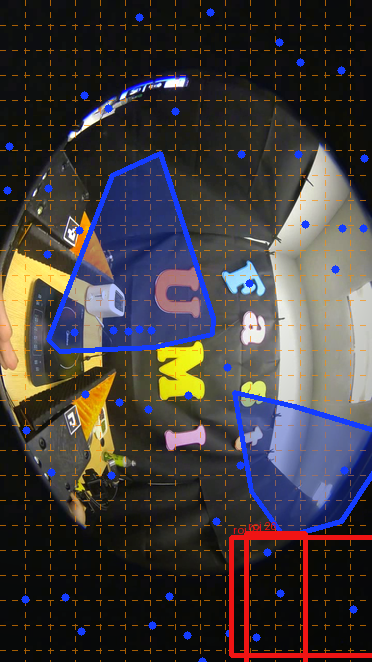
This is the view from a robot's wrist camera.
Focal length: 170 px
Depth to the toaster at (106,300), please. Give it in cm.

~58.0 cm

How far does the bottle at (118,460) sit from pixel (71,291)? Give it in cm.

~75.0 cm

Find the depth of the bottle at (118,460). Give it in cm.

~51.9 cm

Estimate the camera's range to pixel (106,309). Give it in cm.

~59.1 cm

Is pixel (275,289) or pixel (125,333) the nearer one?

Pixel (125,333)

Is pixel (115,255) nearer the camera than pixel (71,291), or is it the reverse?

Pixel (71,291)

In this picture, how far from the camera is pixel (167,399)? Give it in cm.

~88.4 cm

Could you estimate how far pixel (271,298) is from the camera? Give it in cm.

~100.8 cm

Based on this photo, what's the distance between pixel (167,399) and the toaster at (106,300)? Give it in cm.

~64.2 cm

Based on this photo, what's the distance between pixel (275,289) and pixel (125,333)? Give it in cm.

~118.2 cm

